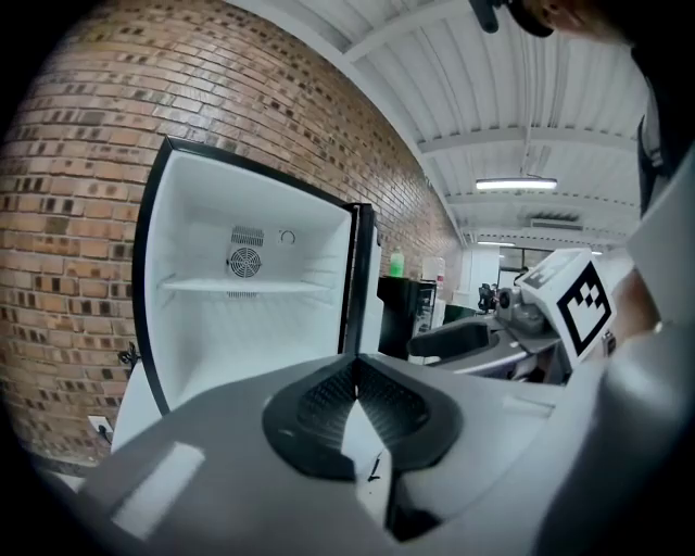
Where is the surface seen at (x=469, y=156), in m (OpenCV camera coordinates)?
(1.727, -1.736, 1.776)

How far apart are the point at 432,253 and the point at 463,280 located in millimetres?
3276

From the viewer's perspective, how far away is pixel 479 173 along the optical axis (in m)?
2.057

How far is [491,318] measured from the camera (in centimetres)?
14.9

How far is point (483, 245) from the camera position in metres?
4.206

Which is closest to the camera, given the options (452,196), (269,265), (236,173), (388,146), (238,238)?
(236,173)

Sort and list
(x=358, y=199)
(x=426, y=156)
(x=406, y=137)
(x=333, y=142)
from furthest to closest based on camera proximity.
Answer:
(x=426, y=156), (x=406, y=137), (x=358, y=199), (x=333, y=142)

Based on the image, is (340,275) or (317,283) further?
(317,283)

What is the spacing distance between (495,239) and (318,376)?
5.909 meters

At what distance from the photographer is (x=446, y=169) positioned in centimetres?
223.9

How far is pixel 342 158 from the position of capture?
84.0 centimetres

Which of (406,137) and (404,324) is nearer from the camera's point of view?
(404,324)

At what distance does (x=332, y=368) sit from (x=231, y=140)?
79.7cm

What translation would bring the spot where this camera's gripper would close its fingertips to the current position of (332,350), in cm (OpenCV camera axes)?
(-5.7, 14.3, 29.4)

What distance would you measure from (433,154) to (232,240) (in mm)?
2488

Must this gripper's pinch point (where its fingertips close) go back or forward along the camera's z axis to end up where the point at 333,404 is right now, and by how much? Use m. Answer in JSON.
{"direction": "back", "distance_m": 0.030}

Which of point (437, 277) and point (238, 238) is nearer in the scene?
point (238, 238)

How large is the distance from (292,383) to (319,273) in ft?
1.299

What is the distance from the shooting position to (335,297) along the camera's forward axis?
407 millimetres

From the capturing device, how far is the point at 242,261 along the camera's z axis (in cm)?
39.4

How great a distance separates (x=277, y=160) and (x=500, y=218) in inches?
194.05

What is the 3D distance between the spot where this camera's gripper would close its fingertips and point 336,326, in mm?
305

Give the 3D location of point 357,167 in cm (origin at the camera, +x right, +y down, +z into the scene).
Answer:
(3.9, -69.2, 94.3)

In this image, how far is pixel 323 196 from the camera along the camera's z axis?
33.2 centimetres

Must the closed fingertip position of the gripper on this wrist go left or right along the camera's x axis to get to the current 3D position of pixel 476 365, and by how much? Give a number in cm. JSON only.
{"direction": "right", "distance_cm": 8.5}

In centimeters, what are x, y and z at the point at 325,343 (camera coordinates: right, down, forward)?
(-7.3, 18.9, 42.6)

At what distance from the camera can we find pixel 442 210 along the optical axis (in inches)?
103.91
